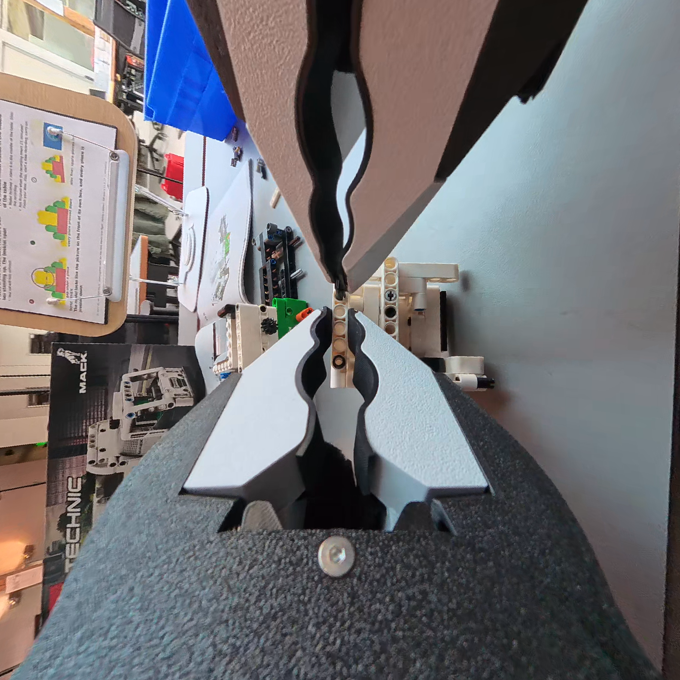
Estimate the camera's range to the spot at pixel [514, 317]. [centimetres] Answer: Around 13.7cm.
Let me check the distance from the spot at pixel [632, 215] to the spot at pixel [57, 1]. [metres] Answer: Around 7.335m.
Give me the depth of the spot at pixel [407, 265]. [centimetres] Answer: Around 15.1cm.
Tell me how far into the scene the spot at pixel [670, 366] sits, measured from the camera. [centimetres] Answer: Around 9.9cm.
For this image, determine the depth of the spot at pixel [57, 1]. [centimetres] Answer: Around 426.2cm.
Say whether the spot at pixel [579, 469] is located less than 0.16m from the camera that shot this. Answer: Yep.
